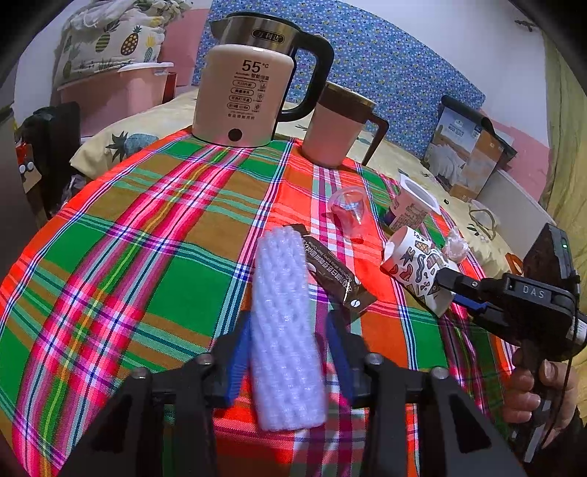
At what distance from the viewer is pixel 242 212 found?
191 millimetres

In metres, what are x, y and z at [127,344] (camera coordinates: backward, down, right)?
(-0.089, 0.045, -0.085)

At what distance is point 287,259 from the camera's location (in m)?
0.130

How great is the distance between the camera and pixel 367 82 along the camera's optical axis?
1.005m

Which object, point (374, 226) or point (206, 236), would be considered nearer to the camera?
point (206, 236)

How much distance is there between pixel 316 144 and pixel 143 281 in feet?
1.015

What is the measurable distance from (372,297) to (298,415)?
0.323 feet

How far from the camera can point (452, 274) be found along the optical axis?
0.521 feet

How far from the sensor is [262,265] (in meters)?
0.133

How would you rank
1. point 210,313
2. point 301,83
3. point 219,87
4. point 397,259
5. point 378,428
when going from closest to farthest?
point 378,428, point 210,313, point 397,259, point 219,87, point 301,83

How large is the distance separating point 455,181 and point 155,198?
144.2 centimetres

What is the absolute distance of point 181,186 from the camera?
189 mm

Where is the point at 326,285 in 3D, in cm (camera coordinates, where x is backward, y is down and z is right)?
(-16.0, 2.0, 2.5)

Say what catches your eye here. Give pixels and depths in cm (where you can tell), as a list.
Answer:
- brown wrapper (338, 272): 16.2 cm
- beige electric kettle (246, 95): 24.6 cm
- clear plastic cup (349, 209)
- cardboard box (466, 147): 88.3 cm
- plaid tablecloth (147, 228): 14.4 cm
- white foam net sleeve (284, 327)

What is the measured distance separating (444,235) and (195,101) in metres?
1.017

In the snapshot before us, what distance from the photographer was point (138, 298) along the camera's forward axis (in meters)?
0.108

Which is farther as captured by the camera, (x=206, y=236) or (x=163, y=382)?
(x=206, y=236)

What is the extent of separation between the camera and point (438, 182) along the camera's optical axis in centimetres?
115.1
